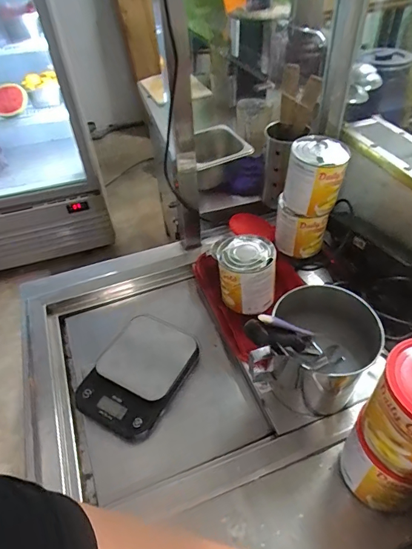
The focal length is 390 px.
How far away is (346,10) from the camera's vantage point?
0.62 m

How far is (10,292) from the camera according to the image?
78.55 inches

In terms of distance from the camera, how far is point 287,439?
1.824 ft

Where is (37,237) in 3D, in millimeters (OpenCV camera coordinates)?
(-834, -182, 1928)

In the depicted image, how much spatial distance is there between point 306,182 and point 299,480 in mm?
459

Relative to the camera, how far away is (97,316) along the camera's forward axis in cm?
78.3

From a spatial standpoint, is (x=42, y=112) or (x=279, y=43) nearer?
(x=279, y=43)

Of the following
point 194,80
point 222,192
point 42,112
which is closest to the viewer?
point 222,192

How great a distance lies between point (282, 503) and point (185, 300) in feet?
1.34

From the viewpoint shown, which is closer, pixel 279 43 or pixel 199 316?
pixel 199 316

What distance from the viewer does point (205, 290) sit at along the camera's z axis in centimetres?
77.7

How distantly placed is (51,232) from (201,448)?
159.0 cm

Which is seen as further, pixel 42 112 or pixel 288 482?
pixel 42 112

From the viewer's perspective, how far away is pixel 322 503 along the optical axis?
19.19 inches

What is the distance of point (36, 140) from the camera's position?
2.04 m

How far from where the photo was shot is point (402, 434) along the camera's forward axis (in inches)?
14.37

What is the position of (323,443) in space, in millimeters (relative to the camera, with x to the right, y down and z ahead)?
(164, 236, 543)

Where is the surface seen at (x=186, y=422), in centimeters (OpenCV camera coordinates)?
(-3.2, 24.1, 63.3)

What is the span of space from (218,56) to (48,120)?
2.838ft

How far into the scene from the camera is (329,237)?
82.8 cm

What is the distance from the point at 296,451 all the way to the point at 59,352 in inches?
19.49

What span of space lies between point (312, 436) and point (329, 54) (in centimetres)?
63.5

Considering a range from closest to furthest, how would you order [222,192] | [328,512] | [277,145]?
[328,512], [277,145], [222,192]
